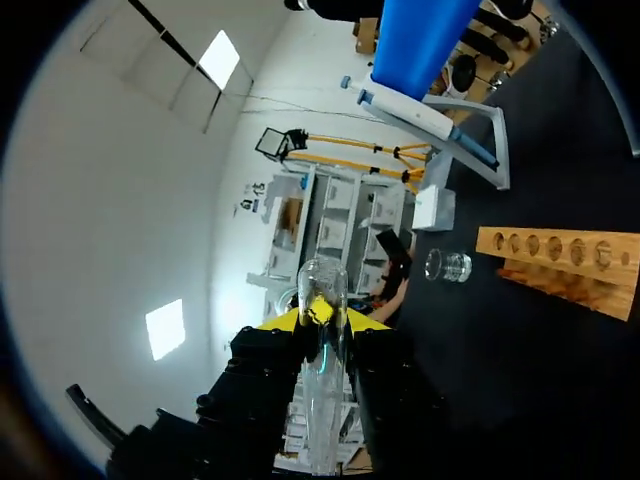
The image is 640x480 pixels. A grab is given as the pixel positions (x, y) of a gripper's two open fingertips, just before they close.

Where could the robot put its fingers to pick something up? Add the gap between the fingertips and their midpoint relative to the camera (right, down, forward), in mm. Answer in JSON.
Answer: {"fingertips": [[442, 286], [448, 246]], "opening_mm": 82, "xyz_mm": [245, 66, 370]}

